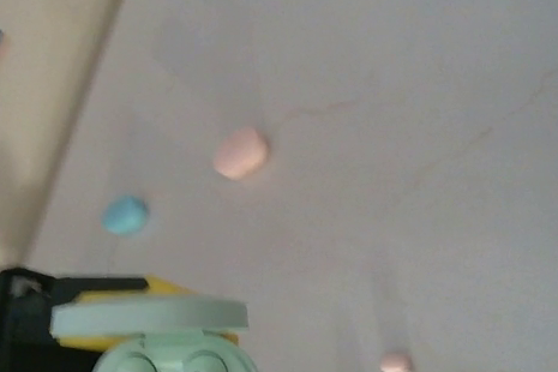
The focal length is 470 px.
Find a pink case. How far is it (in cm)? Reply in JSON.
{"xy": [243, 153], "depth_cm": 47.4}
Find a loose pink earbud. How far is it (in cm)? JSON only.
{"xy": [394, 364], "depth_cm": 34.9}
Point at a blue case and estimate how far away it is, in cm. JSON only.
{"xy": [125, 214], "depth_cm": 56.4}
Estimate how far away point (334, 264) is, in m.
0.408
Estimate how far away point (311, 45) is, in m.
0.487
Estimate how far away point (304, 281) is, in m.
0.423
